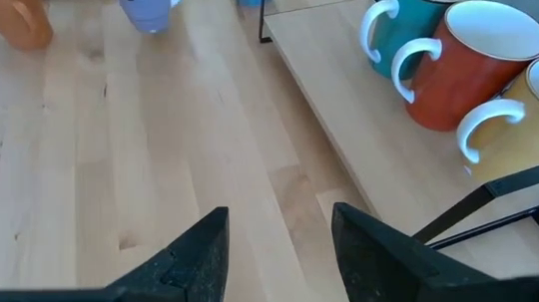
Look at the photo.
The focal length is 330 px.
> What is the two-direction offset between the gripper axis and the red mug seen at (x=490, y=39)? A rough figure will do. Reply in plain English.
Needs 222 mm to the right and 65 mm up to point at the red mug seen at (x=490, y=39).
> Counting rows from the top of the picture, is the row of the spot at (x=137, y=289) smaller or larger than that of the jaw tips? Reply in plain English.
The row number is larger for the spot at (x=137, y=289).
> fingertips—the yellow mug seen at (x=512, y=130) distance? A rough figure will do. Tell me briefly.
About 307 mm.
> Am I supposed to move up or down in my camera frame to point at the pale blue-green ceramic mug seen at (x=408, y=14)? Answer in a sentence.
Shift up, then it points at the pale blue-green ceramic mug seen at (x=408, y=14).
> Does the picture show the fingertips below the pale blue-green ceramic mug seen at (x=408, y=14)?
Yes.
